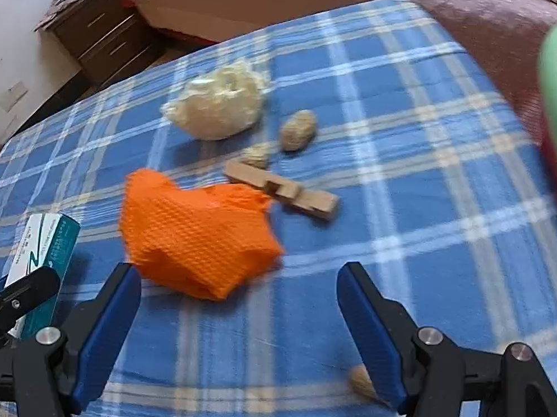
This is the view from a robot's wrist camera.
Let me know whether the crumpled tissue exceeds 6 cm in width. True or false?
false
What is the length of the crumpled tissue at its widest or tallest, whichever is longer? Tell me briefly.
Looks like 7.0 cm.
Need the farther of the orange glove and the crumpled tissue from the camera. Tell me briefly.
That's the crumpled tissue.
